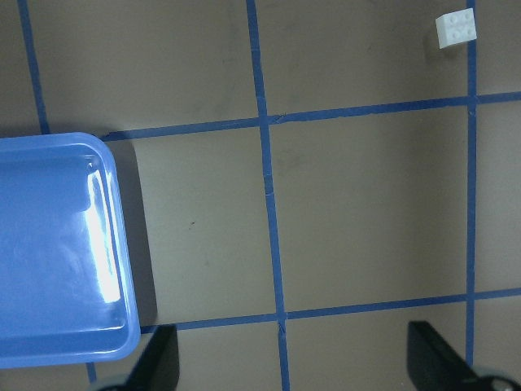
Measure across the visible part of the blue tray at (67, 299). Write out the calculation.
Physical size ≈ 26.8 cm
Edge pixels: (55, 134), (70, 362)
Size in pixels = √((70 - 55)² + (362 - 134)²) = 228 px
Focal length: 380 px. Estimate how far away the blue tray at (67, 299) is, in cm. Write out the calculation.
Distance from the camera = focal length × physical size / size in pixels = 380 × 26.8 / 228 = 44.7 cm
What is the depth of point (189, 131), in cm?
42.9
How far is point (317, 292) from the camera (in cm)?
46.7
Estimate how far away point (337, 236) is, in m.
0.454
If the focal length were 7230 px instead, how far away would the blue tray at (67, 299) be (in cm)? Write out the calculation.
Distance from the camera = focal length × physical size / size in pixels = 7230 × 26.8 / 228 = 849.8 cm
